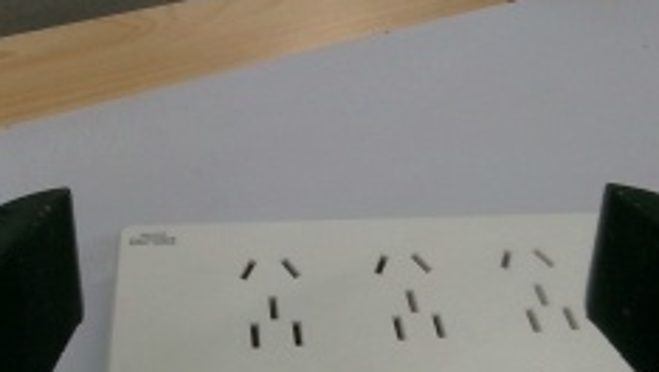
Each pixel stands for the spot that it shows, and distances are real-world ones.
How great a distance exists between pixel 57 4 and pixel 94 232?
54.13 inches

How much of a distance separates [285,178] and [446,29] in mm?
153

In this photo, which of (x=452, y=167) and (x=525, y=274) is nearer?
(x=525, y=274)

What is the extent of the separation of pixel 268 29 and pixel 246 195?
6.03 inches

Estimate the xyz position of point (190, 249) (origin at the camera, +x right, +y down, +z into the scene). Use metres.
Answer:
(-0.046, 0.021, 0.197)

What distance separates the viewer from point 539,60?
1.129ft

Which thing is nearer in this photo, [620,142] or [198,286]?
[198,286]

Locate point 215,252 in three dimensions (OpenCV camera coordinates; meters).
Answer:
(-0.038, 0.022, 0.197)

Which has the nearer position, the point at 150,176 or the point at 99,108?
the point at 150,176

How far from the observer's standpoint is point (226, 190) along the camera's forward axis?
24.9 cm

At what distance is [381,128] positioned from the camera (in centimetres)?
28.8

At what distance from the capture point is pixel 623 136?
1.015 ft

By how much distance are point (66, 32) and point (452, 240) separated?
252mm

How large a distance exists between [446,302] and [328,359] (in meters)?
0.04

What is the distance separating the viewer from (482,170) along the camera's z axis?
0.915ft

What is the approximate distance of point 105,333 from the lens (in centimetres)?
19.8

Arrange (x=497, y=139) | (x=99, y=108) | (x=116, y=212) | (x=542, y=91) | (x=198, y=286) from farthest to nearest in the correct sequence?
1. (x=542, y=91)
2. (x=497, y=139)
3. (x=99, y=108)
4. (x=116, y=212)
5. (x=198, y=286)

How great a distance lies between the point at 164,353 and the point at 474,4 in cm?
33.2

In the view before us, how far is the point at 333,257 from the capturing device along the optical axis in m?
0.20

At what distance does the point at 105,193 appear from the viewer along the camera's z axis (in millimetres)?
238

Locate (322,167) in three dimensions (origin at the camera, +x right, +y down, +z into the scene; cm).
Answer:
(-0.4, -0.8, 26.6)

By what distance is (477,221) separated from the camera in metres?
0.23

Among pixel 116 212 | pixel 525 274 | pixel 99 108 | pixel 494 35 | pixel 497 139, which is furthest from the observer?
pixel 494 35
